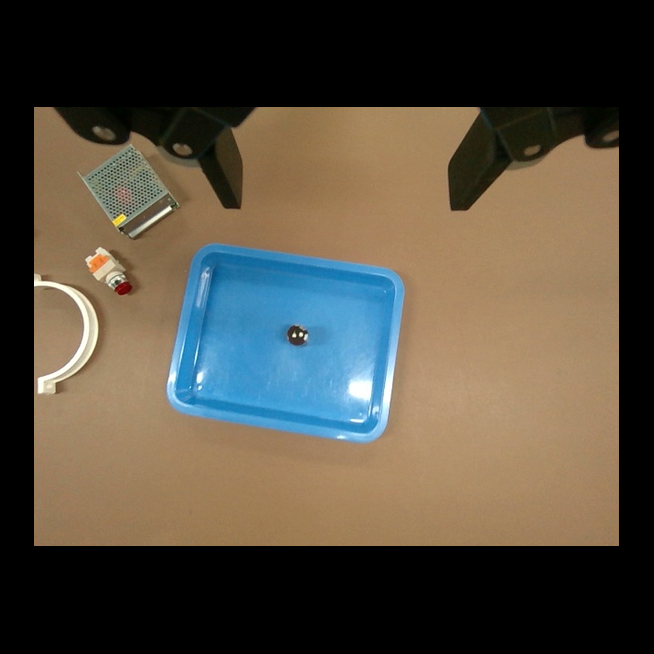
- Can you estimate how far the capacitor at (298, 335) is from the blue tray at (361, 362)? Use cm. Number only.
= 11.3
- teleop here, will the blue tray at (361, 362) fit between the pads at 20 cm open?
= no
